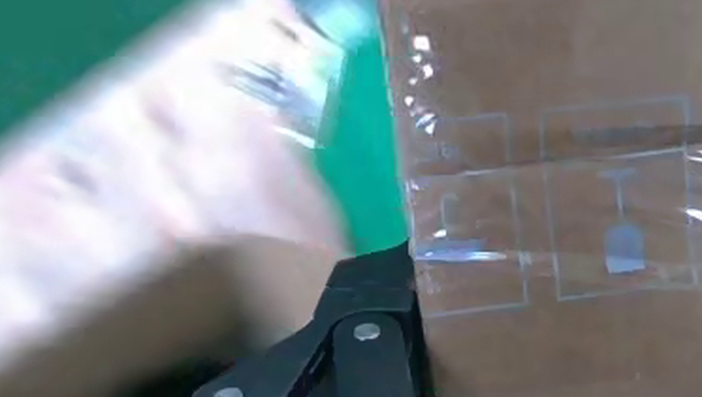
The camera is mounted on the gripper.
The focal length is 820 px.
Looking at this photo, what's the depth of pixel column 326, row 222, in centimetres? It's roughly 52 cm from the lens.
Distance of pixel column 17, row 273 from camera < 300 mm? Nope
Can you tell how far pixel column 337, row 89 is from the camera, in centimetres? Close to 52 cm.
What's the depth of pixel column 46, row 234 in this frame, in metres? It's 0.55 m away.
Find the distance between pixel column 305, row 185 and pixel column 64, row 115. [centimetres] Straight line: 16 cm.
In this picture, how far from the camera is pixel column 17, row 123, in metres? Around 0.56 m.
